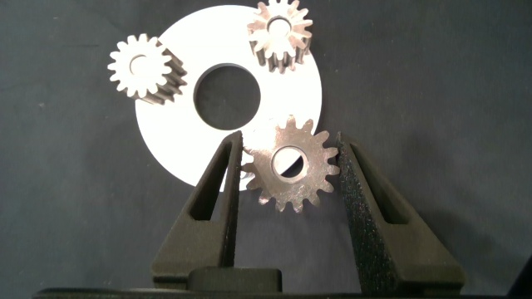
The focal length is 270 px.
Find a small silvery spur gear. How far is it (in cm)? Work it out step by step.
Location: (146, 66)
Opposite edges: (126, 92), (168, 49)
Size in the image = √((168 - 126)² + (92 - 49)²) = 60 px
Real size ≈ 4.0 cm
Depth = focal length × real size / size in the image = 270 × 4.0 / 60 = 18.0 cm
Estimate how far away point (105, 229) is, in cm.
20.8
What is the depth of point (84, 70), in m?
0.21
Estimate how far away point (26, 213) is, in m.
0.21
